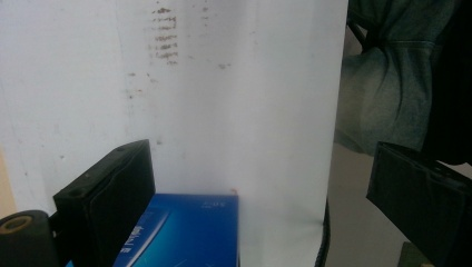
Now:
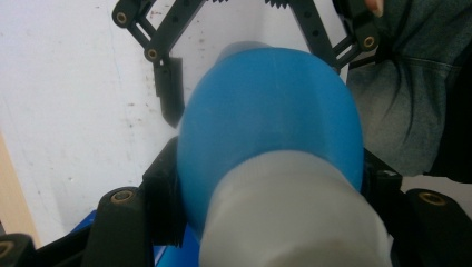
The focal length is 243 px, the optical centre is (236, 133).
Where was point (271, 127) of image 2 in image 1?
out of view
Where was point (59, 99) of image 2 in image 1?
[56, 69]
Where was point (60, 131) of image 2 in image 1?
[55, 104]
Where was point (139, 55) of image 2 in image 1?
[143, 23]
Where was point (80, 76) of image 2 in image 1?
[80, 45]
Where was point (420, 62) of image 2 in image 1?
[405, 44]
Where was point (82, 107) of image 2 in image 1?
[81, 77]
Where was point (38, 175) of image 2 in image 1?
[27, 154]
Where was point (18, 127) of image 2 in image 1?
[9, 100]
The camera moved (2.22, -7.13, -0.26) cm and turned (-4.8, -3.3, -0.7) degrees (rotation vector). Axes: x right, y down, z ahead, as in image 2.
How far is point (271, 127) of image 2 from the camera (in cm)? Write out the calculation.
Match in image 1: out of view, so can't triangulate
Depth by eye: about 7.3 cm
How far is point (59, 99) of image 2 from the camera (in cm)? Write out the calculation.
Match in image 1: (56, 69)
Lens distortion: small
With the camera's turn undone = (56, 69) rotated by (4.8, 3.3, 0.7) degrees = (73, 48)
Parallax in y = 48 - 99 = -51 px
Pixels from centre = 48 - 133 = -85 px
Depth = (focal length * move down - pixels from centre * move ahead) / parallax = (243 * (-7.13) - (-85) * (-0.26)) / (-51) = (-1732.59 - 22.1) / (-51) = -1754.69 / (-51) = 34.4 cm
